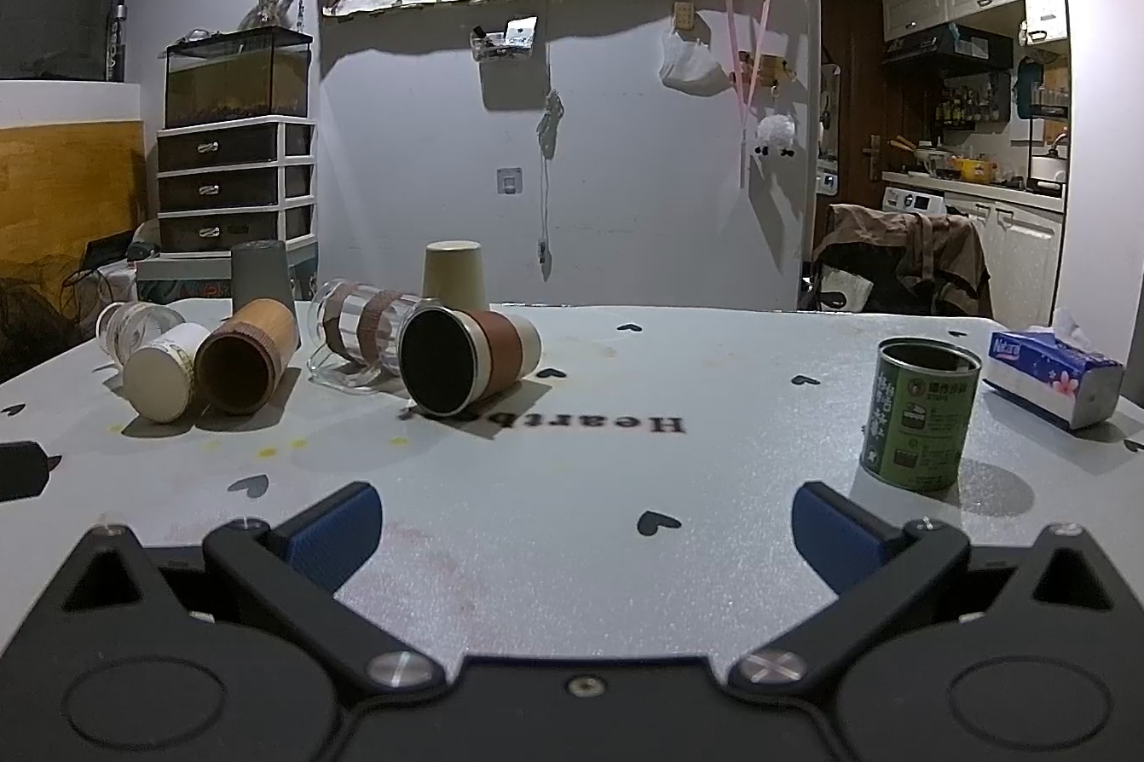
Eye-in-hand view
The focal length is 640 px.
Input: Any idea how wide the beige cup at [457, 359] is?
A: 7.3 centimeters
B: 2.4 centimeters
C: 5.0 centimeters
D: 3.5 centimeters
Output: A
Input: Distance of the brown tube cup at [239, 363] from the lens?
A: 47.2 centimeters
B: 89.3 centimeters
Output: A
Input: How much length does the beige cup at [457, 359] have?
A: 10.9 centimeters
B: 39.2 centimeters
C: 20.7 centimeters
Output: A
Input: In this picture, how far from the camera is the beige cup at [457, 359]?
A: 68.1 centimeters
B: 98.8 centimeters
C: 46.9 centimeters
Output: C
